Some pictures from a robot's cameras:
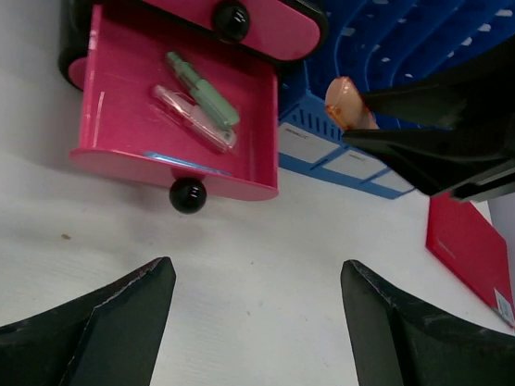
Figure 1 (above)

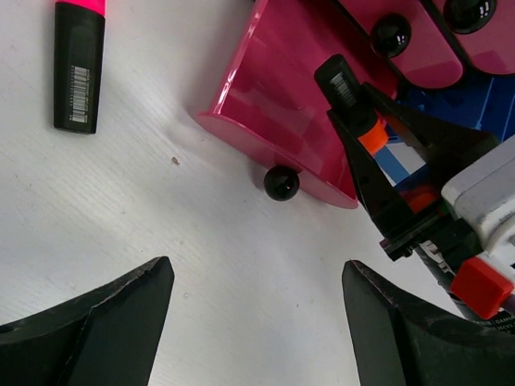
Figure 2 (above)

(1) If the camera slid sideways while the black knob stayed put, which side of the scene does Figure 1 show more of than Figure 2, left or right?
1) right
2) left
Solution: 1) right
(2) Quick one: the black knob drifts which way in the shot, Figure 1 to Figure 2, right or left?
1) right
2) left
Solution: 1) right
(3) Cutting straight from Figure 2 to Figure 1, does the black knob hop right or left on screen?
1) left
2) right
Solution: 1) left
